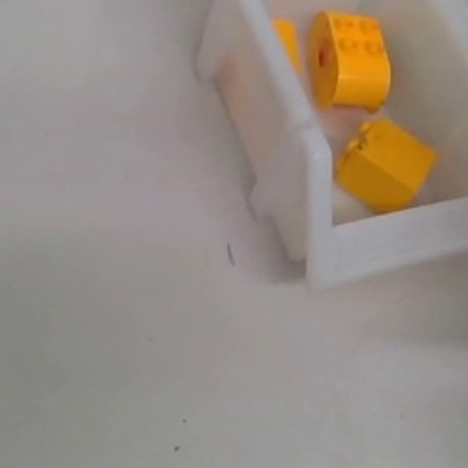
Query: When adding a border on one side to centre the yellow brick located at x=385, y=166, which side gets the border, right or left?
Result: right
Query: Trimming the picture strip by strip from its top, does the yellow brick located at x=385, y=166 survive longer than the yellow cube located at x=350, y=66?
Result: yes
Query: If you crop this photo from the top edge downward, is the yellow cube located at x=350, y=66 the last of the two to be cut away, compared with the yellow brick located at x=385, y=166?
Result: no
